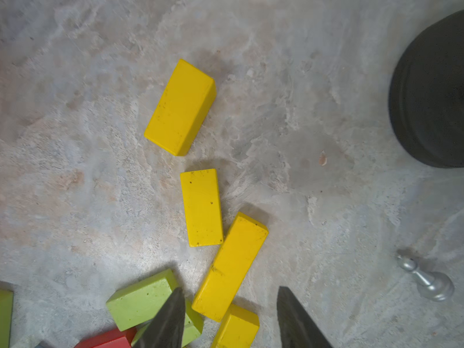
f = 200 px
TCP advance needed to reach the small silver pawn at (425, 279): 5.7 cm
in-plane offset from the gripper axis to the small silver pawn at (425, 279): Right 17.1 cm, down 6.2 cm
